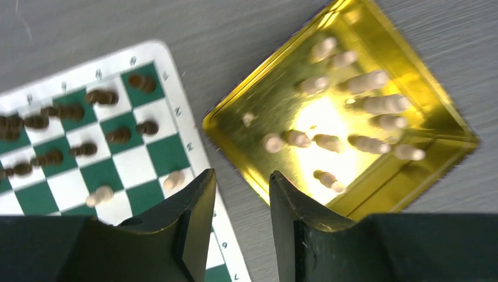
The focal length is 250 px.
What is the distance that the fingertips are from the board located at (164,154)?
roughly 135 millimetres
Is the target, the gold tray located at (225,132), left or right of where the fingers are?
left
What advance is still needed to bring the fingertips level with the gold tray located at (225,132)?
roughly 90 millimetres
